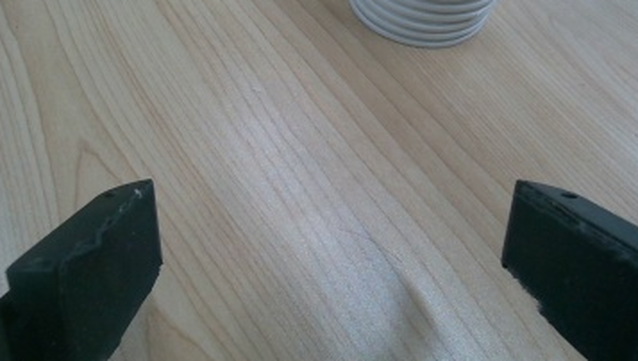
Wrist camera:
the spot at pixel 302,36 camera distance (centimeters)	18.7
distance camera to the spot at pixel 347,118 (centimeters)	16.5
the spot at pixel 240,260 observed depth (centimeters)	13.1
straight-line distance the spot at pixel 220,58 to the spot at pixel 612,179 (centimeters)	17.3
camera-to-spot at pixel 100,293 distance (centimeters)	6.6
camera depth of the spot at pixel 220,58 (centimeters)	17.5
